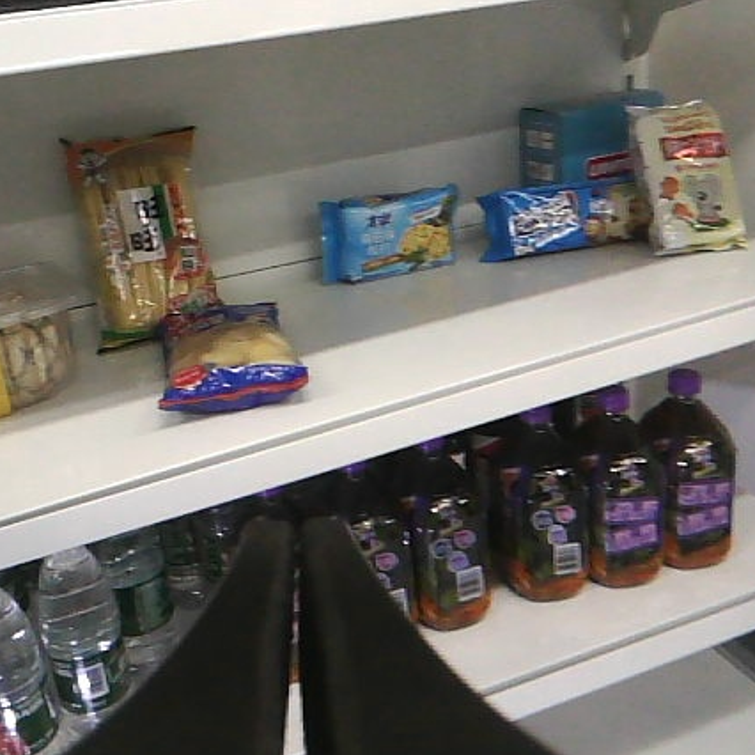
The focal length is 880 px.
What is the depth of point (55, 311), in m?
0.711
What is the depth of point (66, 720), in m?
0.728
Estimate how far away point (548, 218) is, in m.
0.945
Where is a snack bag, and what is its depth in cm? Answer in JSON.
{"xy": [686, 171], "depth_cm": 89.8}
